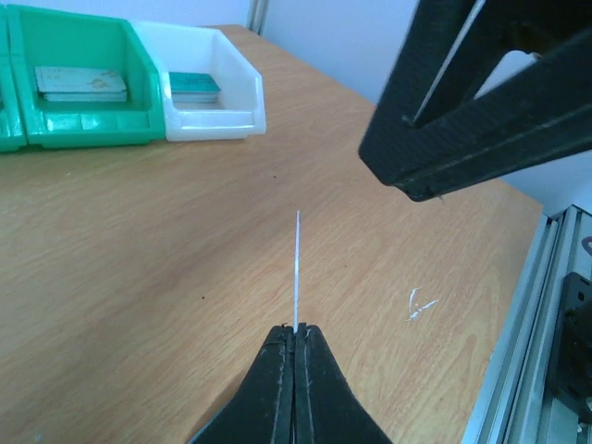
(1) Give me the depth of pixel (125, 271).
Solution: About 28.4 cm from the camera.
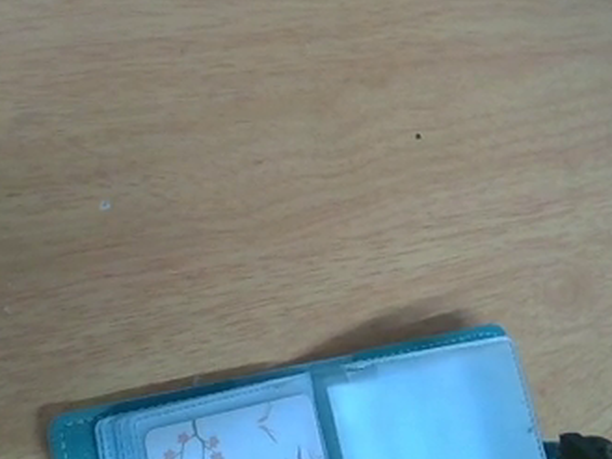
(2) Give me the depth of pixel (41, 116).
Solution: About 21.7 cm from the camera.
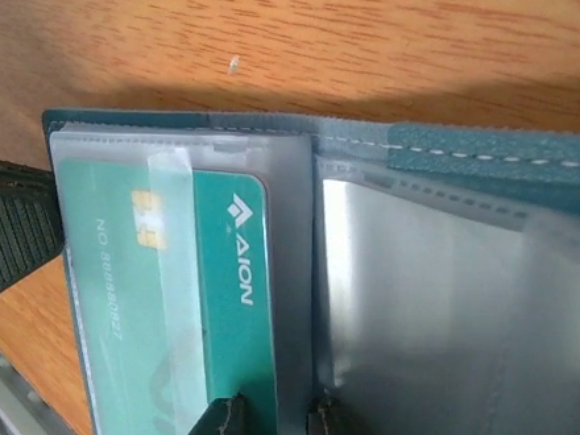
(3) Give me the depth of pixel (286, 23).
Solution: About 8.6 cm from the camera.
